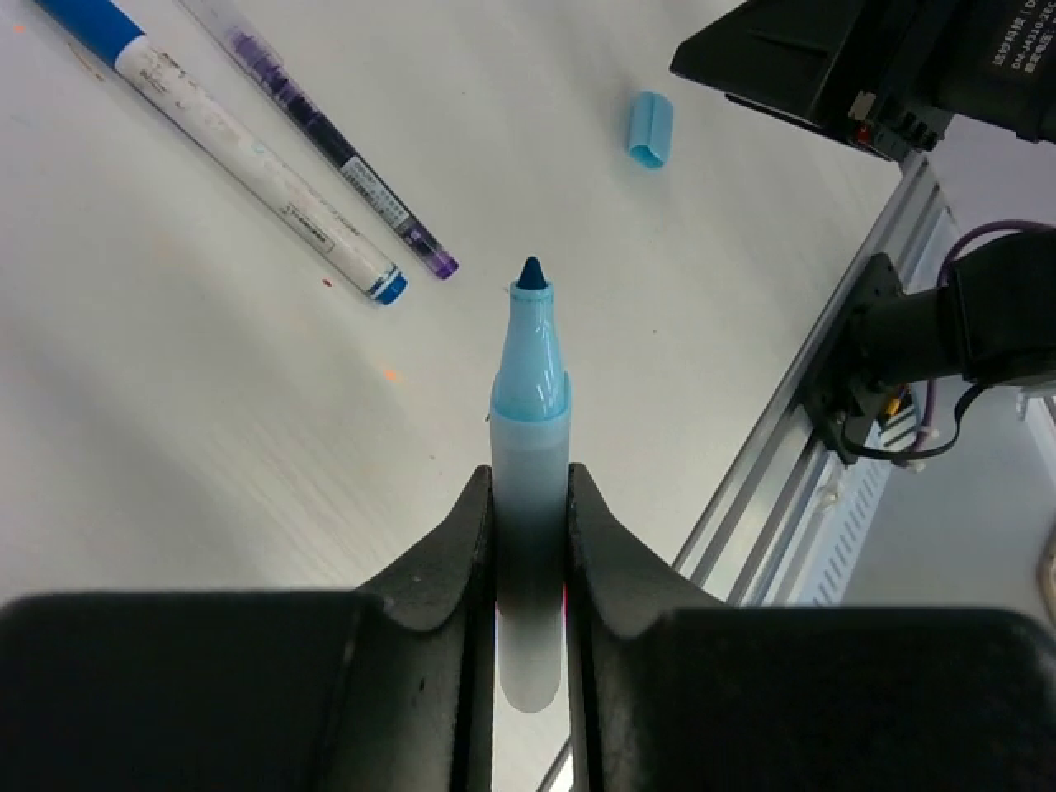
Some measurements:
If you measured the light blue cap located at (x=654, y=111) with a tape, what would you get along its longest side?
About 4.2 centimetres.
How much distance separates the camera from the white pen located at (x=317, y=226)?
Somewhere near 22.9 centimetres.
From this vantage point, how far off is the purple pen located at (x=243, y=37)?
23.0 centimetres or so.
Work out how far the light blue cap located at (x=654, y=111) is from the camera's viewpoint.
Around 35.9 centimetres.
